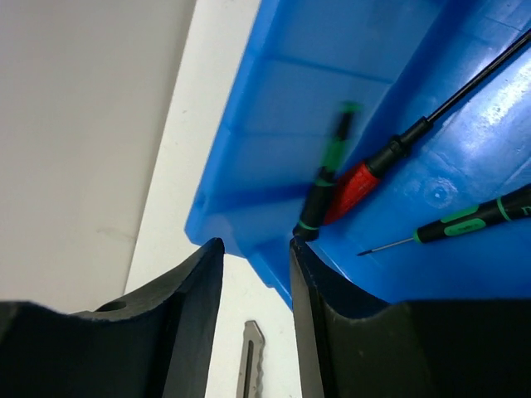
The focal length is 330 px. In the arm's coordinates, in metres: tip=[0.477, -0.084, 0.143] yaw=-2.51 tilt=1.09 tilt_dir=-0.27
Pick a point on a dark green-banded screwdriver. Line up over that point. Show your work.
Dark green-banded screwdriver: at (511, 206)
Spot straight below the gripper: (384, 217)
Error right in the image: about 0.072 m
Error up in the image: about 0.014 m
Image right, in the arm's axes = (cos(yaw), sin(yaw)) = (cos(-2.51), sin(-2.51)) = (-0.807, -0.590)
Image up, in the arm's axes = (-sin(yaw), cos(yaw)) = (0.590, -0.807)
Move = error right * image right + error up * image up = 0.072 * (-0.807, -0.590) + 0.014 * (0.590, -0.807) = (-0.050, -0.054) m
Goal = tip + move = (0.477, -0.084) + (-0.050, -0.054) = (0.427, -0.138) m
Distance to move = sqrt((-0.050)^2 + (-0.054)^2) = 0.074 m
Lined up before moving (within 0.02 m)? 0.074 >= 0.02, so no
